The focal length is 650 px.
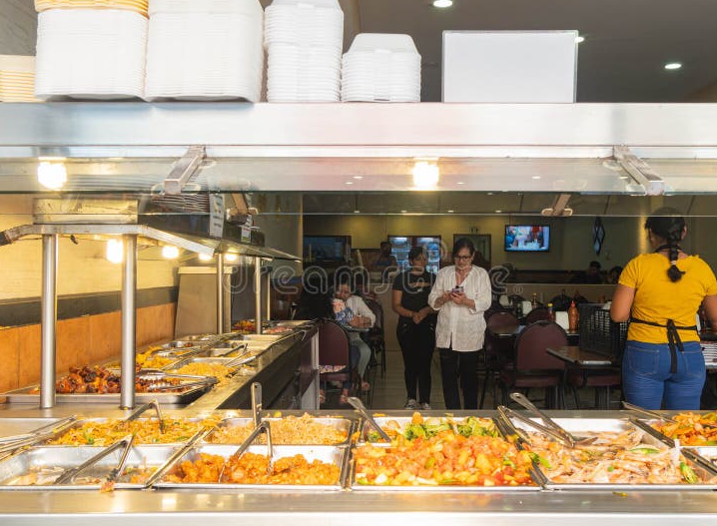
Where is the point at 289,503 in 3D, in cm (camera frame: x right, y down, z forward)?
(-16, 54, 147)

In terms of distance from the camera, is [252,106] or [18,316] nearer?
[252,106]

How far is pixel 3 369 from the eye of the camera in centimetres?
284

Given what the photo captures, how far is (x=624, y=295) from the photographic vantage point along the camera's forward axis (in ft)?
12.4

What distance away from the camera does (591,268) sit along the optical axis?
13.6m

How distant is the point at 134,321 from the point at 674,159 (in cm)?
195

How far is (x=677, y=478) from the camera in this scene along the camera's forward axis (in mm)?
1653

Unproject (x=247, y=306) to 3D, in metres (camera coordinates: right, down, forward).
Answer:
(-1.07, 0.42, 6.30)

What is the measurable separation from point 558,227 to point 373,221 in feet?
14.8

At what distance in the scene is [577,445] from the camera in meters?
1.93

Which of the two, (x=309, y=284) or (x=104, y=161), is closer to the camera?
(x=104, y=161)

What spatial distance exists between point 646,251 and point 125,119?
44.7 ft

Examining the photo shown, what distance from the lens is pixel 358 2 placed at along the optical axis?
6110mm

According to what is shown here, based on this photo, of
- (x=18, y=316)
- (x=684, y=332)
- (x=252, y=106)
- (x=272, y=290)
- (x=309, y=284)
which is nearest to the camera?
(x=252, y=106)

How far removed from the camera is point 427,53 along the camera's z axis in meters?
7.42

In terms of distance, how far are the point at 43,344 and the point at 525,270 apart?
13.9 m

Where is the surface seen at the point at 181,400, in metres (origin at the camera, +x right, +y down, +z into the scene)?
(-0.73, 0.56, 2.68)

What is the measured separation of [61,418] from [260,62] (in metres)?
1.40

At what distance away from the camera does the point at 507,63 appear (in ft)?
5.81

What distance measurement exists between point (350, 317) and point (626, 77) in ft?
15.2

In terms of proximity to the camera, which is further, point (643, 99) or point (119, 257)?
point (643, 99)

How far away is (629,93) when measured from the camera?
28.9 ft

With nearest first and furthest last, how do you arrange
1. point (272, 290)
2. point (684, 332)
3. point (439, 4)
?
point (684, 332)
point (439, 4)
point (272, 290)
